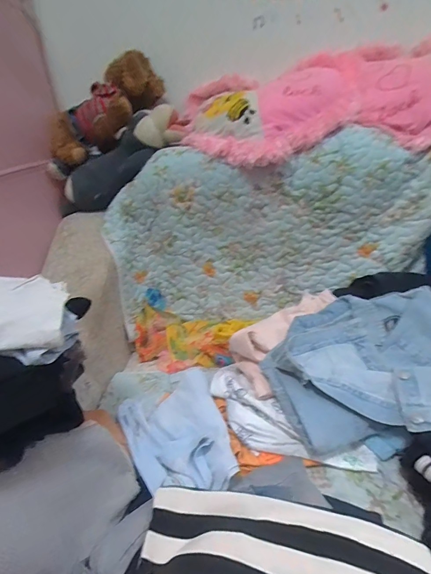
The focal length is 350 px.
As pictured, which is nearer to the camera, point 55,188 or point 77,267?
point 77,267

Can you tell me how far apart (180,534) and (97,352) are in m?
0.43

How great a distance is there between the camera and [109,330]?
857mm

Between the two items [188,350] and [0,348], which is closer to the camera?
[0,348]

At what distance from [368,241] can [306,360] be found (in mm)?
367

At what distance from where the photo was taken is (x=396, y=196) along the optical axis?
808 mm

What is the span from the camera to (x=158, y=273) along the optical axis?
99.2 cm

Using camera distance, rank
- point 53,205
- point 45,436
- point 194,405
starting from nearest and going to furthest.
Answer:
point 45,436
point 194,405
point 53,205

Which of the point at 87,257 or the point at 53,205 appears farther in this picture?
the point at 87,257

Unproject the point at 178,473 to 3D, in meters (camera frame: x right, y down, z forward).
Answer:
(-0.062, 0.313, 0.586)

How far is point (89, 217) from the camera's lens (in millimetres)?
1013

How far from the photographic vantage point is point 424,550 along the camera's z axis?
439 millimetres

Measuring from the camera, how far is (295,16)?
85.6 cm

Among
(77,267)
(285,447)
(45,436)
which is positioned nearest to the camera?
(45,436)

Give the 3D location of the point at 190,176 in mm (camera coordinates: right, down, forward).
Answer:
(-62, -272, 855)

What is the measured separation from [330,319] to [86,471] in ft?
1.79

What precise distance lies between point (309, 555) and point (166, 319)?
64.6 cm

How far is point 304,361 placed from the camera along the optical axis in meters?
0.69

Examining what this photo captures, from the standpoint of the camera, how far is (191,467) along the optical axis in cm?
58.5

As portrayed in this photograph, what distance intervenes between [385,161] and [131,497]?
820 mm

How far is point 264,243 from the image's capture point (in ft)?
2.93

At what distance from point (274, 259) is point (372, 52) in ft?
1.80

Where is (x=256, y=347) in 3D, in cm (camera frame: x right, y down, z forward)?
(8.7, 13.0, 74.5)
